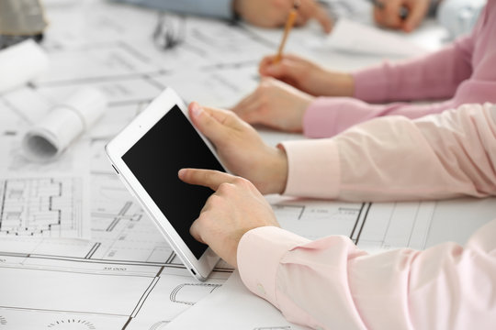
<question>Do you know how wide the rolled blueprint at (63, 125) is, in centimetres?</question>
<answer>4.9 centimetres</answer>
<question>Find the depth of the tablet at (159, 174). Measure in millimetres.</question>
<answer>1223 millimetres</answer>
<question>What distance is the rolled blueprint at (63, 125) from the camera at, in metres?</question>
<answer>1.477 metres</answer>
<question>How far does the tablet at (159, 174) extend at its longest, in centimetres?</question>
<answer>19.5 centimetres</answer>
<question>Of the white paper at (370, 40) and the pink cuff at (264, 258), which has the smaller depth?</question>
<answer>the pink cuff</answer>
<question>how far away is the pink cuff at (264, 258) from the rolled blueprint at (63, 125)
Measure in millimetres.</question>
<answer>432 millimetres</answer>
